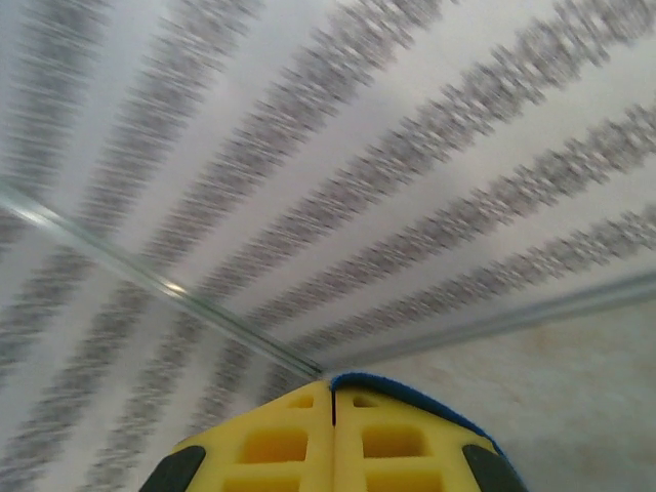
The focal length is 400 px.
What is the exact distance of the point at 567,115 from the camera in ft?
1.35

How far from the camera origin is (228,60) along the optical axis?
0.47 metres

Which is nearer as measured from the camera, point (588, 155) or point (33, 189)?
point (588, 155)

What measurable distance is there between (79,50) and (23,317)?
19.41 inches

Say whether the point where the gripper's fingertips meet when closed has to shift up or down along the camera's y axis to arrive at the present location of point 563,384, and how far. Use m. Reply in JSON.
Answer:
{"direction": "down", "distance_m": 0.144}

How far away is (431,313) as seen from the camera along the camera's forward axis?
2.467 feet

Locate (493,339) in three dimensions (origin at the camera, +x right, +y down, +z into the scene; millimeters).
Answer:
(273, 147, 662)

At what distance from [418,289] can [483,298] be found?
108mm

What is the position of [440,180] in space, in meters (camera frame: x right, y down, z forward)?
(0.144, -0.090, 0.520)

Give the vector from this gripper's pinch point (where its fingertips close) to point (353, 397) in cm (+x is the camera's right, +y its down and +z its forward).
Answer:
(0.4, -0.5, -1.1)

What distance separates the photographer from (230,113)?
52.2 centimetres

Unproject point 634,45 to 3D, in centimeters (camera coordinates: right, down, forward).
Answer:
(27.0, -18.0, 35.2)

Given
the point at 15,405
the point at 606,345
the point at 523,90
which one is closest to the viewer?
the point at 523,90

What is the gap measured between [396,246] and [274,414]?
57.6 cm

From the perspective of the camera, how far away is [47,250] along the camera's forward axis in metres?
0.78

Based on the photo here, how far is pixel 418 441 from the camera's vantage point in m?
0.07

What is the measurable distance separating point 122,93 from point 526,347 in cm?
68.5

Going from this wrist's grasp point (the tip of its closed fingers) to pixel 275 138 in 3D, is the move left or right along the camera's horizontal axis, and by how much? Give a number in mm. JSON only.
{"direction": "left", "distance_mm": 71}

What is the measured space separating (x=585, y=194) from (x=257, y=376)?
0.79 metres

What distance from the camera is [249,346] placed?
98.8 cm

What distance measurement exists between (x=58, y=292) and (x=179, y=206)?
315mm

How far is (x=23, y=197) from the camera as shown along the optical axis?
0.79 metres

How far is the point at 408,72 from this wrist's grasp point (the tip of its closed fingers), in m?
0.41

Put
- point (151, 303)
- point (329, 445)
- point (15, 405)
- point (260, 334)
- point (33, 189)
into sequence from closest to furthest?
point (329, 445) → point (15, 405) → point (33, 189) → point (151, 303) → point (260, 334)

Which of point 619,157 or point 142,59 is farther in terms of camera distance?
point 142,59

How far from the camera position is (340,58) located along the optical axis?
1.414 feet

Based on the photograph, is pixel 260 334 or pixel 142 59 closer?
pixel 142 59
